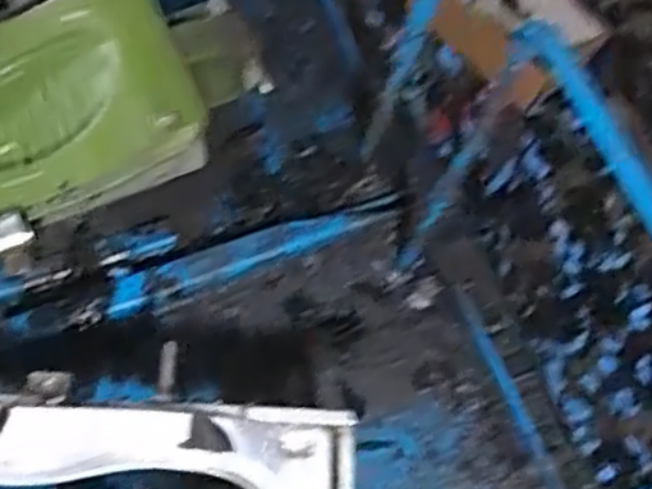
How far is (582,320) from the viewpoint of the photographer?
1.644 metres

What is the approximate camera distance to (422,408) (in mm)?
789

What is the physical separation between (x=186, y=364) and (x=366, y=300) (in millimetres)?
176

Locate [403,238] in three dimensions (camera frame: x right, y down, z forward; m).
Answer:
(0.071, -0.005, 0.848)

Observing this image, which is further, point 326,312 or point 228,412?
point 326,312

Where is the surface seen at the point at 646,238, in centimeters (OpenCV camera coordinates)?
(58.7, -1.0, 171.7)

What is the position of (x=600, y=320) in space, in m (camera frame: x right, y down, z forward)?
(0.484, 0.136, 1.643)

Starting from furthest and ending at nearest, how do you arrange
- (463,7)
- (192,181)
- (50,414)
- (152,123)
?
(463,7) > (192,181) > (152,123) > (50,414)

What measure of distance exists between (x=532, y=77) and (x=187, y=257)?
118.0 centimetres

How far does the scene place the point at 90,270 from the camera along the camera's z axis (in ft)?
2.653

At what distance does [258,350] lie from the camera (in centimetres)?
79.3

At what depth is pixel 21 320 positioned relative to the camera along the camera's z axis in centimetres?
76.6

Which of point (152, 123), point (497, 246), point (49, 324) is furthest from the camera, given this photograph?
point (497, 246)

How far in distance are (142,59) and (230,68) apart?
75mm

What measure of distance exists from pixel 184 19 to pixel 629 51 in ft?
4.502

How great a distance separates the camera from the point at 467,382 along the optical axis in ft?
2.624

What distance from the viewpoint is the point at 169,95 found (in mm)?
709

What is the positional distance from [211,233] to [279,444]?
0.968 feet

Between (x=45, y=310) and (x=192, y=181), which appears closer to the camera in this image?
(x=45, y=310)

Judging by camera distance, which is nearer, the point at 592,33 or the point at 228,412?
the point at 228,412

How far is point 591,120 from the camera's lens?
181.3 centimetres

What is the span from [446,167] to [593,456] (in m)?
0.569

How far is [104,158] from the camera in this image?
688 mm
